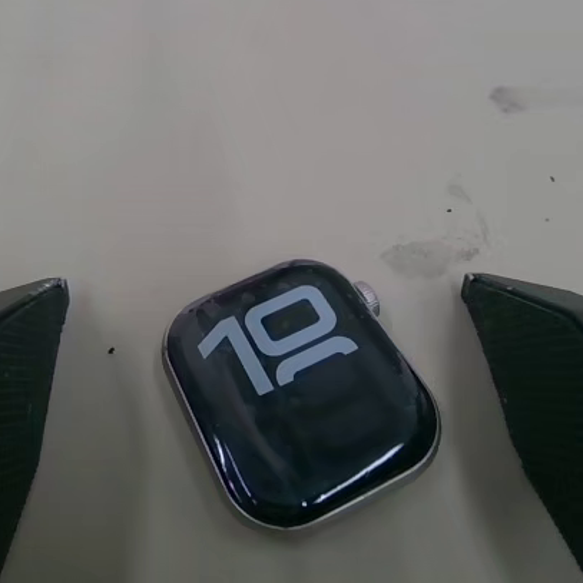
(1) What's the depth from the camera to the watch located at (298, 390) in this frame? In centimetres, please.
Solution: 8.7cm from the camera.
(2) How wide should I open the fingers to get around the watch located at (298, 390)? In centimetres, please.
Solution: The watch located at (298, 390): about 3.4cm.
